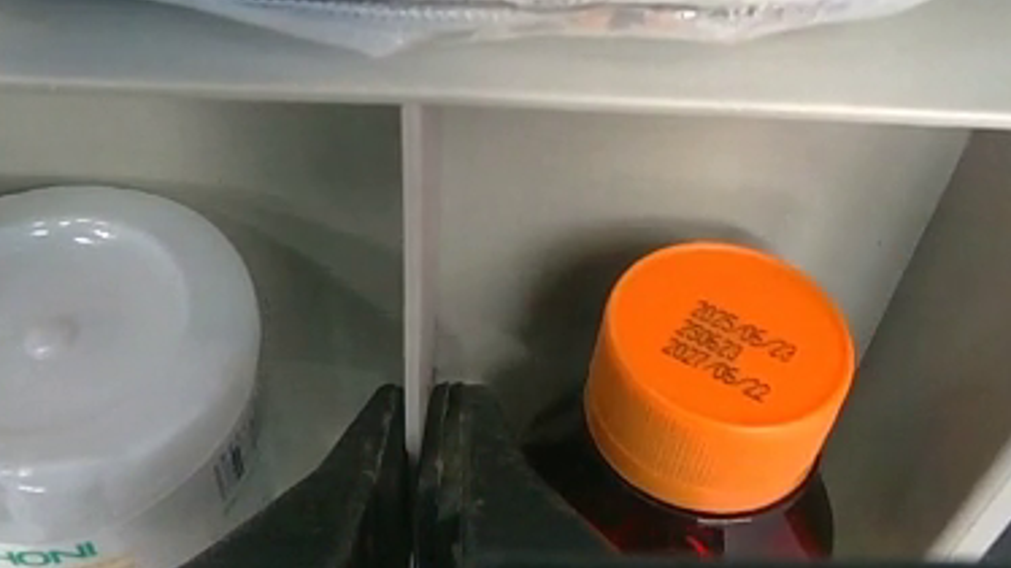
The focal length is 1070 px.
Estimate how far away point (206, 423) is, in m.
0.104
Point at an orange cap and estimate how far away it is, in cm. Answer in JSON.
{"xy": [725, 352], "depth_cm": 11.2}
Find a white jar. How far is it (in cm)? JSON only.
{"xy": [39, 377], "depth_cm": 10.4}
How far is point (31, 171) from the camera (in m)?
0.132
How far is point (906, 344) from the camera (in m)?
0.147
